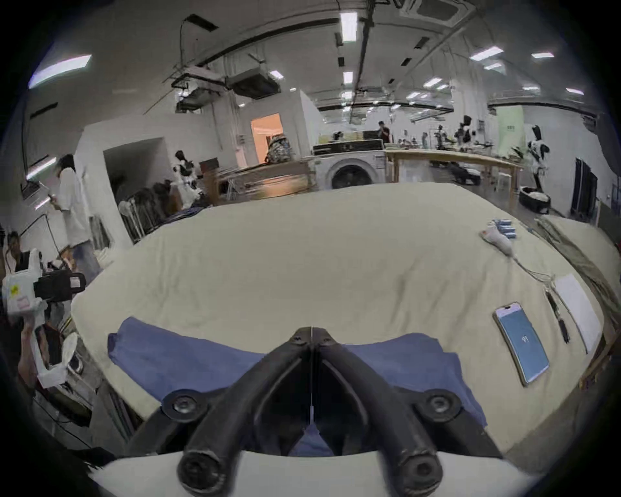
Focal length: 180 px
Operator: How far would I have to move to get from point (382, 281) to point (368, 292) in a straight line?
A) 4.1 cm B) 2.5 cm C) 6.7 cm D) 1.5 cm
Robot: A)
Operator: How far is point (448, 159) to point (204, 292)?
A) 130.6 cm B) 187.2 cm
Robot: B)
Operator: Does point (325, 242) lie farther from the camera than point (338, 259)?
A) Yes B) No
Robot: A)
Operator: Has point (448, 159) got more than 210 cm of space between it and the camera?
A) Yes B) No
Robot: B)
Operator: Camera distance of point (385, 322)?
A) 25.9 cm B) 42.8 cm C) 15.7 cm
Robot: A)
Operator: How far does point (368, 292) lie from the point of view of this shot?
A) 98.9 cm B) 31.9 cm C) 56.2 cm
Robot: B)
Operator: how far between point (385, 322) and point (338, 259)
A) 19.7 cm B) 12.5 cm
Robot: A)
